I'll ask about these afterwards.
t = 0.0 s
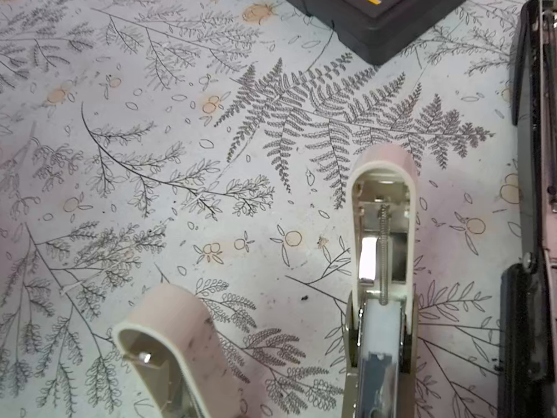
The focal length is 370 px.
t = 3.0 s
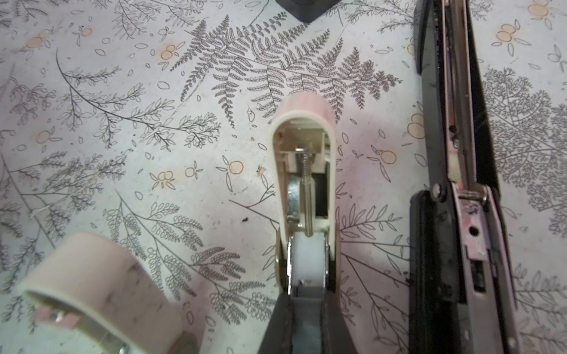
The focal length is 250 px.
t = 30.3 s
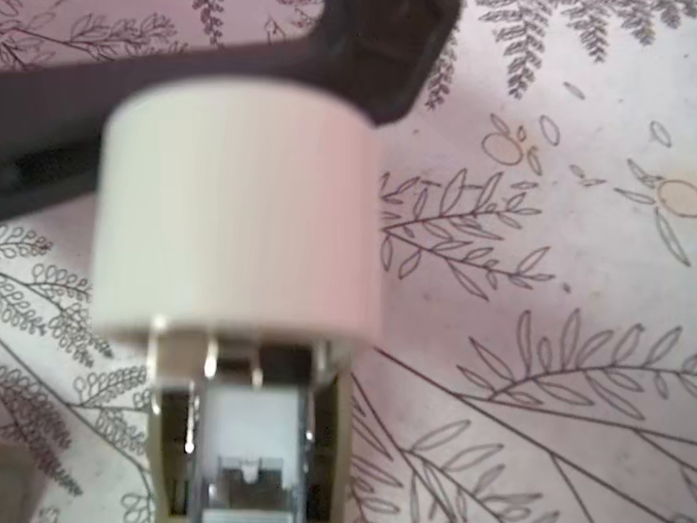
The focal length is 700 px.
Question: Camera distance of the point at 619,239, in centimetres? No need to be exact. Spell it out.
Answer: Fourteen centimetres

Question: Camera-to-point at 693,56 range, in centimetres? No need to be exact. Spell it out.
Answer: Sixteen centimetres

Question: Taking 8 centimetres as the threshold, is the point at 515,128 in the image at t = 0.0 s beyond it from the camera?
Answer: Yep

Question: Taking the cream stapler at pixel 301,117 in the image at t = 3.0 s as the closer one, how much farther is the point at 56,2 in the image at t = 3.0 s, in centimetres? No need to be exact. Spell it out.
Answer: Sixteen centimetres

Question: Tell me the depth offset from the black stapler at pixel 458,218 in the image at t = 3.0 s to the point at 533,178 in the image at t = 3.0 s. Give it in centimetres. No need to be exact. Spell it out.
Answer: Three centimetres

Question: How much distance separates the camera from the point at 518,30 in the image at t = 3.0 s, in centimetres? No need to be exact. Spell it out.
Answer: Fifteen centimetres

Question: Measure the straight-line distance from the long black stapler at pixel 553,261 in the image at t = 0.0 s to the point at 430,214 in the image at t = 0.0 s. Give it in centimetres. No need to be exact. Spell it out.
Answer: Six centimetres

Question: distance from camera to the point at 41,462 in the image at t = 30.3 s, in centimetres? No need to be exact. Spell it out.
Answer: Eleven centimetres

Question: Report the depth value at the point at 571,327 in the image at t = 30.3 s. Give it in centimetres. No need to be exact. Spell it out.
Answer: Thirteen centimetres

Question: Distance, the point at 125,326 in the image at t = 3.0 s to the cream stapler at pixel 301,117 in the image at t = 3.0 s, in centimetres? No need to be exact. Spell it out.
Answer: Eight centimetres

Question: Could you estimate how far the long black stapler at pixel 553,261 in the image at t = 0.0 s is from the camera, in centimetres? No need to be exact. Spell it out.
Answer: Twelve centimetres

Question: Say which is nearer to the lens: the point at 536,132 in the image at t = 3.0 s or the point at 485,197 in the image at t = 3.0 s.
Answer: The point at 485,197 in the image at t = 3.0 s

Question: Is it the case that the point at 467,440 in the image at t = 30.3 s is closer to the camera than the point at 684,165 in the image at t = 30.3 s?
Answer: Yep

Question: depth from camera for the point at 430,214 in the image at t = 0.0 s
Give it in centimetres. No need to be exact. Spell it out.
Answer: Seventeen centimetres

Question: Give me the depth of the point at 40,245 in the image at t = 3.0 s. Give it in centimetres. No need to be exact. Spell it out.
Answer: Fifteen centimetres

